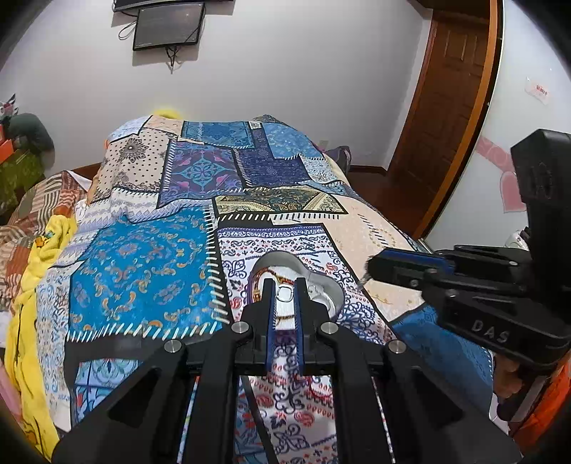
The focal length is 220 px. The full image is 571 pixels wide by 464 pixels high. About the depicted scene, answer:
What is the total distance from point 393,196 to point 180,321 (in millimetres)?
2068

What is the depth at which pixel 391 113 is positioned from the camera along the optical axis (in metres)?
1.700

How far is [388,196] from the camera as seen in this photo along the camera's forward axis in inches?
73.37

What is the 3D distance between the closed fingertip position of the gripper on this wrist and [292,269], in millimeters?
112

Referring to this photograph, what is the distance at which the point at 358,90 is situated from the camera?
1.443 meters

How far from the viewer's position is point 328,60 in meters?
1.199

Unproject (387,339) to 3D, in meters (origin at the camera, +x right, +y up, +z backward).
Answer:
(0.111, -0.119, -0.200)

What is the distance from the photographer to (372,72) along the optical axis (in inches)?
53.19

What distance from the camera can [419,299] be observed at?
25.6 cm

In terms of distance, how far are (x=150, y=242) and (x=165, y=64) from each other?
126.8 centimetres

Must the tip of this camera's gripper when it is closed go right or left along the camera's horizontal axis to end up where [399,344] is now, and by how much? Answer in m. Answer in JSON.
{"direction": "right", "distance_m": 0.041}

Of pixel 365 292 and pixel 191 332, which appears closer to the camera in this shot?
pixel 191 332

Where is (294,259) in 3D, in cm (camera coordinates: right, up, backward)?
(1.0, -3.2, -24.0)

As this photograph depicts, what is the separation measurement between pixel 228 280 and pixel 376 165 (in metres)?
2.260

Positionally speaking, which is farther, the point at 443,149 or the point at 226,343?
the point at 443,149

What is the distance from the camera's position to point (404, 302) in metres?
0.252

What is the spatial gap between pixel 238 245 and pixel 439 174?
5.999ft

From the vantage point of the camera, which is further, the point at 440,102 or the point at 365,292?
the point at 440,102

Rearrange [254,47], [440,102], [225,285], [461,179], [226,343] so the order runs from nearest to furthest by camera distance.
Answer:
1. [226,343]
2. [225,285]
3. [461,179]
4. [254,47]
5. [440,102]

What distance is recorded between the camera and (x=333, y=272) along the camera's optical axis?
283 mm

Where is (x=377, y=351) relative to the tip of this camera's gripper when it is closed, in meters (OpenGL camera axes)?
(0.034, -0.010, 0.064)

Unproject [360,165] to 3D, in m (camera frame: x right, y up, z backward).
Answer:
(0.745, 0.640, -2.039)

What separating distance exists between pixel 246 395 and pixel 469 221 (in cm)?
123.4

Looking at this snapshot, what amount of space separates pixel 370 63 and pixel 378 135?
721 millimetres

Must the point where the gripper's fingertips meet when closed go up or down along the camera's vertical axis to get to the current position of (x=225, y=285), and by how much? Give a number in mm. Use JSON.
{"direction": "down", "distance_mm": 26}

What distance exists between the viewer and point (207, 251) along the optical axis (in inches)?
10.33

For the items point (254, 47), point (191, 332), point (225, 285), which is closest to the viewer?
point (191, 332)
